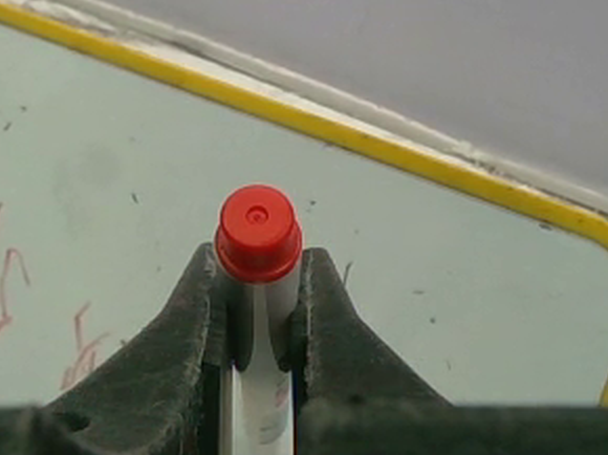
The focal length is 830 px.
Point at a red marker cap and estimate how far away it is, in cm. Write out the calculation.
Pixel: (256, 240)
Edges: (257, 185), (257, 282)
Apparent size = 282 - 185 = 97 px
True size ≈ 1.2 cm
Depth = focal length * true size / apparent size = 830 * 1.2 / 97 = 10.3 cm
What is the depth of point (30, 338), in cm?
22.8
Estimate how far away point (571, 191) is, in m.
0.623
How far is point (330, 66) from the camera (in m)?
0.687
